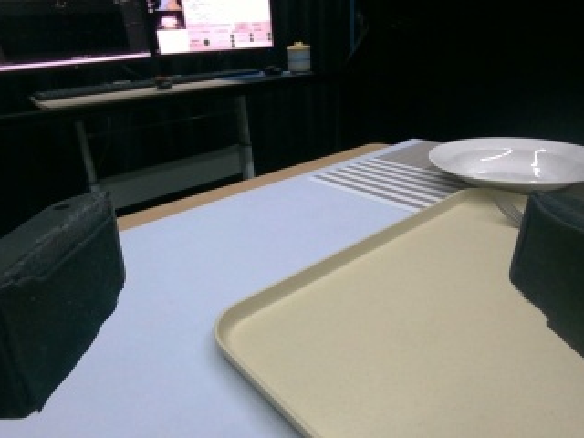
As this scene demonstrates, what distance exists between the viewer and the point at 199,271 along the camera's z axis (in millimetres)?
376

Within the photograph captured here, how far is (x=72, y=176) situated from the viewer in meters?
1.635

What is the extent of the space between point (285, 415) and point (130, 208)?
1.769m

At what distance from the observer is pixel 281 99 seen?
6.920ft

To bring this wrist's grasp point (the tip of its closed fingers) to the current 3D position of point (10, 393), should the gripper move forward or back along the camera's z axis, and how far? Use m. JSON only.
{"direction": "back", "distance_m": 0.051}

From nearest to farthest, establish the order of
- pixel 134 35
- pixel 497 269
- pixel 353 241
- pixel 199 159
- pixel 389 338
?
pixel 389 338 < pixel 497 269 < pixel 353 241 < pixel 134 35 < pixel 199 159

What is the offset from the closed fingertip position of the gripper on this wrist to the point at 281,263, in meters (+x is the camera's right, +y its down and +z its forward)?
(-0.019, 0.041, 0.268)

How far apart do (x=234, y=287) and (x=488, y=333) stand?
0.659ft

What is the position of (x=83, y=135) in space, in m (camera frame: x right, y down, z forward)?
(-0.821, -0.326, 1.540)

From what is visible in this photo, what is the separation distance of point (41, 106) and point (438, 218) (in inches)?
48.92

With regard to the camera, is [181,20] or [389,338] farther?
[181,20]

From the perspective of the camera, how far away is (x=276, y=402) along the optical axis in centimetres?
21.3

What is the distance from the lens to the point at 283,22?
6.719 ft

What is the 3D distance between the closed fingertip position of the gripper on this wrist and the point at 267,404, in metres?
0.162

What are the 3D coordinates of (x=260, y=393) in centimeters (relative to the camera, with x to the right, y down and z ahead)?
(-1.9, 10.5, 23.9)

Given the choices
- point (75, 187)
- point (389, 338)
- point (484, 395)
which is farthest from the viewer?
point (75, 187)

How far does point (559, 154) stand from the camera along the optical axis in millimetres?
550

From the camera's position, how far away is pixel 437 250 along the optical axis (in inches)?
14.76

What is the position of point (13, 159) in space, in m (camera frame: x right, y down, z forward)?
(-1.078, -0.230, 1.512)

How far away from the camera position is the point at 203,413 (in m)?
0.228

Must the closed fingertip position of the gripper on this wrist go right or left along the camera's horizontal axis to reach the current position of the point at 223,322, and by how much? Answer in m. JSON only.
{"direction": "left", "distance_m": 0.058}

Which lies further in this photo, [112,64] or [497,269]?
[112,64]

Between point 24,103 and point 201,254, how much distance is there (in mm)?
1388

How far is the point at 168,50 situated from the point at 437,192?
4.475 feet

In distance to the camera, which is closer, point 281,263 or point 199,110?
point 281,263

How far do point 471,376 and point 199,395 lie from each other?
16.4 cm

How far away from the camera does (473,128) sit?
95.5 cm
